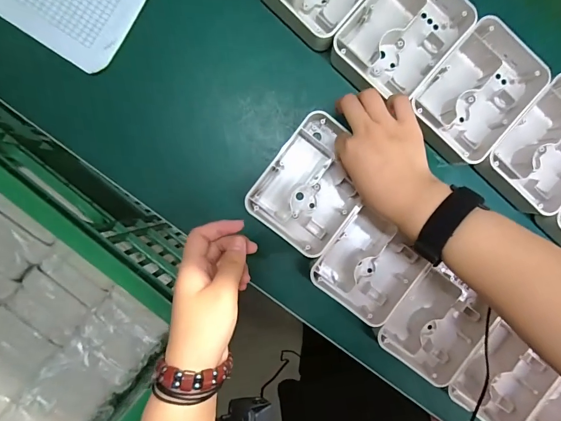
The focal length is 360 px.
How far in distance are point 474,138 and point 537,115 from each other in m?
0.075

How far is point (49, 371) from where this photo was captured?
2.155 feet

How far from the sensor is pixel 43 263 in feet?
2.150

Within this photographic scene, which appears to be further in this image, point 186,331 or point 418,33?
point 418,33

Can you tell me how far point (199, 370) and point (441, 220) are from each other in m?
0.212

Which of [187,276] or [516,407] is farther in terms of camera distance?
[516,407]

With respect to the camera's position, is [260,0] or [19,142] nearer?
[260,0]

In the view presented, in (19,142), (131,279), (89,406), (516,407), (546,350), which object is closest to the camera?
(546,350)

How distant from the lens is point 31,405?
2.151ft

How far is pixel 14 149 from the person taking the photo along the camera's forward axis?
1.347ft

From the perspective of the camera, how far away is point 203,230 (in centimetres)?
30.9

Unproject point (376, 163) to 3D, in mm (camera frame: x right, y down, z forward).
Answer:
(83, -40, 301)

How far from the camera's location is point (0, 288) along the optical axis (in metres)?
0.655

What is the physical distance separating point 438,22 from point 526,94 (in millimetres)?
127

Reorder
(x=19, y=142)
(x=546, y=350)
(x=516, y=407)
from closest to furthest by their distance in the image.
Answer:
(x=546, y=350) < (x=516, y=407) < (x=19, y=142)

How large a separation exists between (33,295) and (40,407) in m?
0.194

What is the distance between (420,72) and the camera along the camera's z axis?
37.8 centimetres

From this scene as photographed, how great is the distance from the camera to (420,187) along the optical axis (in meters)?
0.287

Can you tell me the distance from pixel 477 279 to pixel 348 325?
0.650 feet

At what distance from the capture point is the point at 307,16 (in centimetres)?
37.4

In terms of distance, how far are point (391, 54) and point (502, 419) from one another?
1.406 ft

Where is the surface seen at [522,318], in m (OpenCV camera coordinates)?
(0.170, 0.076, 0.236)

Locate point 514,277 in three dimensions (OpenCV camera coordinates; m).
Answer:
(0.166, 0.047, 0.239)
